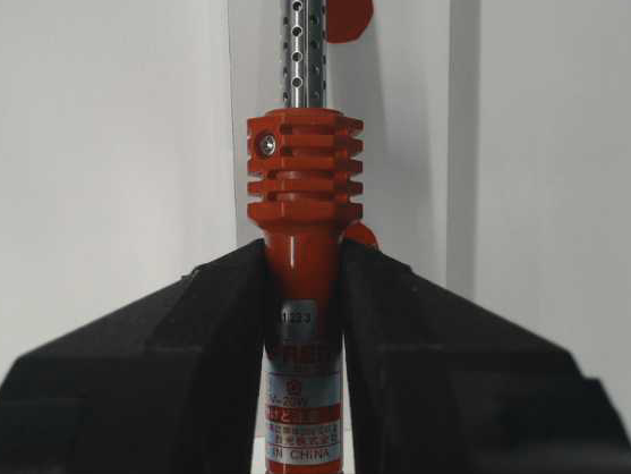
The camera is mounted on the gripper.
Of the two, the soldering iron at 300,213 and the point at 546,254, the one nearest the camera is the soldering iron at 300,213.
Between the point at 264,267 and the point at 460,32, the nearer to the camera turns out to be the point at 264,267.
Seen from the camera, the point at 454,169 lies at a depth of 21cm.
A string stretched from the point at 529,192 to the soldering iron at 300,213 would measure 10cm.
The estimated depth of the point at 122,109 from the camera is 21cm.
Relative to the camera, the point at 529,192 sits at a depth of 22cm.
